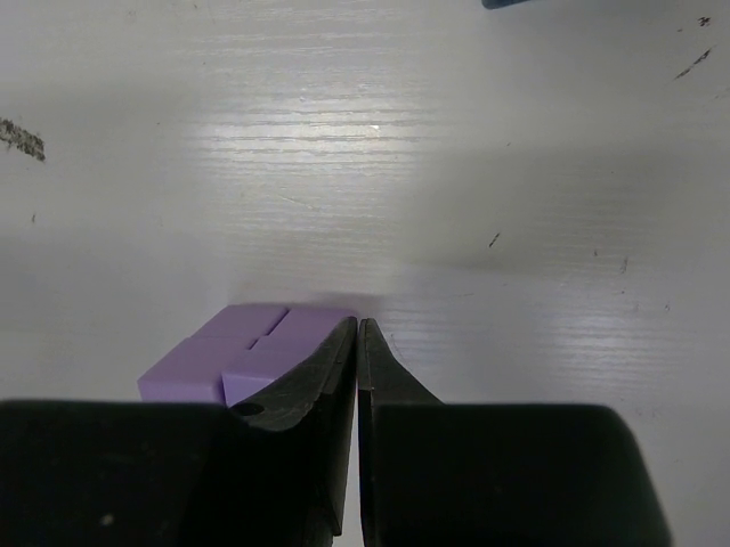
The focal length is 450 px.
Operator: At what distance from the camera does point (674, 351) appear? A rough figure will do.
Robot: ~0.17 meters
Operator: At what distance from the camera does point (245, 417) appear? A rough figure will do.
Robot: ~0.07 meters
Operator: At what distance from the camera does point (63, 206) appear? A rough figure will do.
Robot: ~0.20 meters
